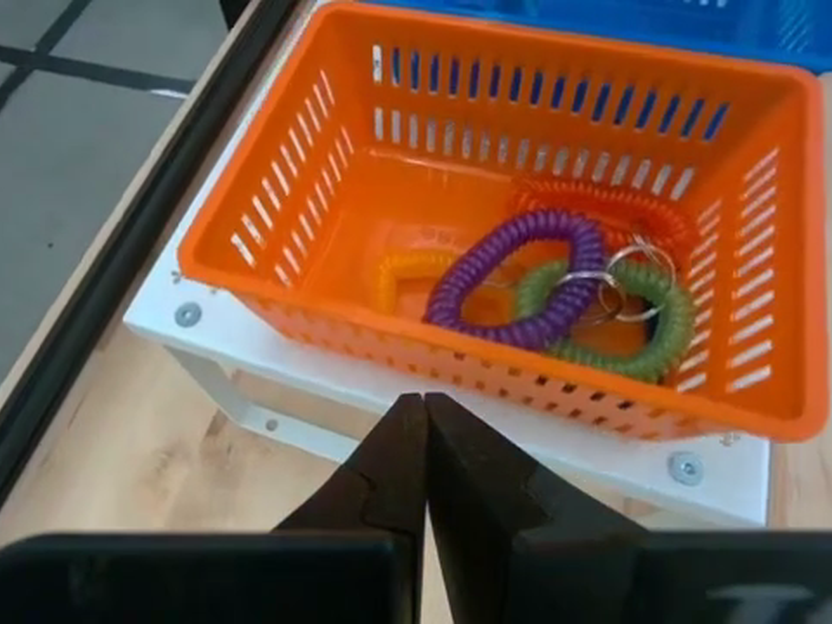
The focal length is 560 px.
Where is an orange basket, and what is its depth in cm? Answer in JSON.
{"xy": [429, 106], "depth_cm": 20.6}
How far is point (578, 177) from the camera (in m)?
0.210
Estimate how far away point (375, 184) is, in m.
0.224
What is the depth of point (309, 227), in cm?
20.3
